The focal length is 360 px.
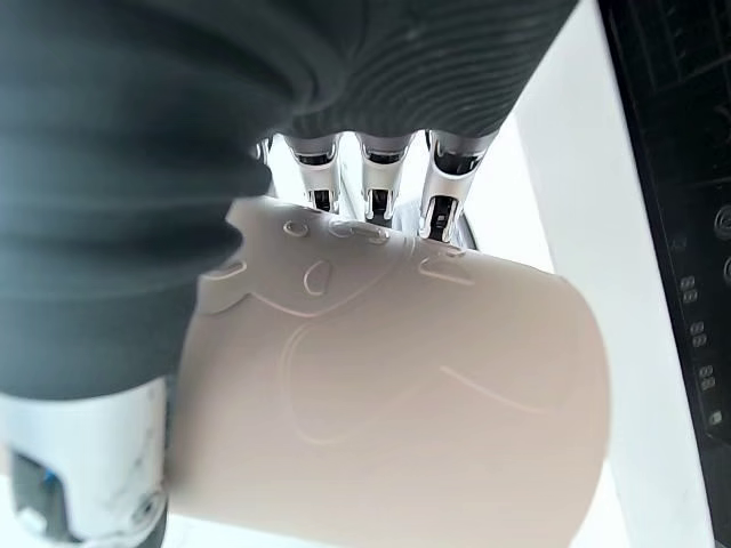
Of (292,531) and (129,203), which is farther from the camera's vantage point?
(292,531)

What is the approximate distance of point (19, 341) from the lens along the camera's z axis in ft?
0.162

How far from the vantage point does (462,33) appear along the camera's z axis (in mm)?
60

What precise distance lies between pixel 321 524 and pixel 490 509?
0.039m

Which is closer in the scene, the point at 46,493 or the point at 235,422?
the point at 46,493

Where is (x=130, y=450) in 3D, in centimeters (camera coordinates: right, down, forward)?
(-4.1, 3.0, 6.9)

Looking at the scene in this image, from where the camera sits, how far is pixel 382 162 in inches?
4.81

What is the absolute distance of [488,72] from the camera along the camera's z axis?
7.0 cm

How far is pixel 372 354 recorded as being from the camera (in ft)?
0.284

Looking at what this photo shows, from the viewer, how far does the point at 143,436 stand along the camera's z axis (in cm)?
7.0

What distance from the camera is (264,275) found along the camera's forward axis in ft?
0.305

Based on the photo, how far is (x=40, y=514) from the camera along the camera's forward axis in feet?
0.205

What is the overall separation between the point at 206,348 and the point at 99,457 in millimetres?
29

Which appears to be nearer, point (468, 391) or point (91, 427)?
point (91, 427)

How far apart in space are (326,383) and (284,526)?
0.035 meters

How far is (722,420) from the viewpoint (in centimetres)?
20.3

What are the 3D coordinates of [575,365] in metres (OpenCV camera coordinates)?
(0.058, 0.019, 0.093)

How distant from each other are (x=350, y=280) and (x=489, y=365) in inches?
1.60

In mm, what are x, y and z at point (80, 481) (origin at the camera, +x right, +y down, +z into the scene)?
(-47, 33, 64)

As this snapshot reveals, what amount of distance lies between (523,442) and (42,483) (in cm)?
9.6

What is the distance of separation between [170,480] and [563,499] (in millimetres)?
93
